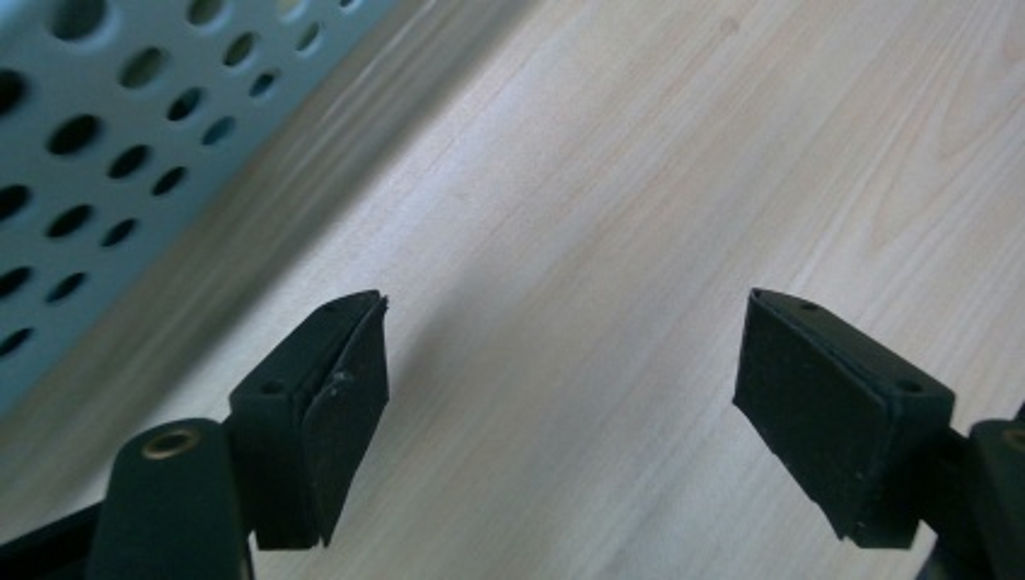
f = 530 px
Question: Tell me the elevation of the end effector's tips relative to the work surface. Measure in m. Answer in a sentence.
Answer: The fingertips are 0.03 m off the work surface.

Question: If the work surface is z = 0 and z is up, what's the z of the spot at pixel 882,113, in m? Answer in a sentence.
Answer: Measured up from the work surface, the spot at pixel 882,113 is at 0.00 m.

